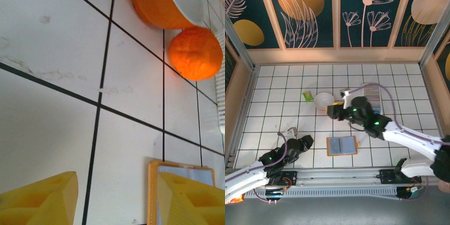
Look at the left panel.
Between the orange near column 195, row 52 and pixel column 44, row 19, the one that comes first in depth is pixel column 44, row 19.
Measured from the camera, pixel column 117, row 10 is 21.2 centimetres away.
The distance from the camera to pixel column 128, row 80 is 20.0 centimetres.
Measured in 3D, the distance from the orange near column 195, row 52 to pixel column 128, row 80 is 10.2 centimetres.
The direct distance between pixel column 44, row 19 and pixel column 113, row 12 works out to 9.0 centimetres.
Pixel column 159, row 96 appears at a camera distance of 23.4 centimetres.
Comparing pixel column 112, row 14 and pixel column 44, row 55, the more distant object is pixel column 112, row 14.
